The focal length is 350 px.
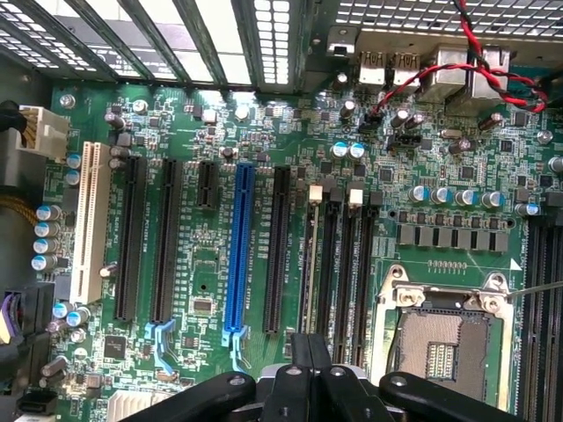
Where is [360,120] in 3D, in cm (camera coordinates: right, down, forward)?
(4.4, -5.3, 19.2)

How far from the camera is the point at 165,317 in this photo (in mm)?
187

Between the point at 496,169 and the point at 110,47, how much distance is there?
0.691 feet

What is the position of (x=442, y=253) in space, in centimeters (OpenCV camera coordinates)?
(9.1, 2.2, 19.3)

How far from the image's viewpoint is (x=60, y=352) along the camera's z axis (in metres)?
0.194

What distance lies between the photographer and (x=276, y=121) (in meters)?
0.197

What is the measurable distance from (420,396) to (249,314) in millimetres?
121

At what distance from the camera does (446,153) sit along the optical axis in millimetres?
194

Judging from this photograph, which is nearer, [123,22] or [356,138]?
[123,22]

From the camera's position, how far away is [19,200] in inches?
7.25

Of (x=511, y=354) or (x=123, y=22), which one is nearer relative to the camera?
(x=123, y=22)

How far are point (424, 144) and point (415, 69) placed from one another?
0.040 meters

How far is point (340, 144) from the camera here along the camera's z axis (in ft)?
0.615

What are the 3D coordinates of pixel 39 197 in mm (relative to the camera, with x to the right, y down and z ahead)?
(-137, -10, 195)

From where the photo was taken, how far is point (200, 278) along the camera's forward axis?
0.639 feet

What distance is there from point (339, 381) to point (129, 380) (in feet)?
0.491

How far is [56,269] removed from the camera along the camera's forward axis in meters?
0.195

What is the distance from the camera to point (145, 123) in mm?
197

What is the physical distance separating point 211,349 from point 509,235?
18.0cm

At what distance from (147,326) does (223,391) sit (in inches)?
4.29
